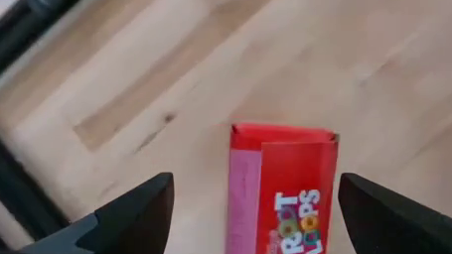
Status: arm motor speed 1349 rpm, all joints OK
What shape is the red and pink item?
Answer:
A rectangular box
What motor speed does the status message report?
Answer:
The reported arm motor speed is 1349 rpm.
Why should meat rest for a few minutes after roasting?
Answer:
Resting lets the juices settle back into the meat so that less runs out when it is cut.
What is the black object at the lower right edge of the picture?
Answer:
A gripper finger
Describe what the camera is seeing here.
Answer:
A small red box with a pink side and colorful lettering is on a light wooden surface, between two black gripper fingers. A dark object runs along the left edge of the view. The picture is somewhat blurry.
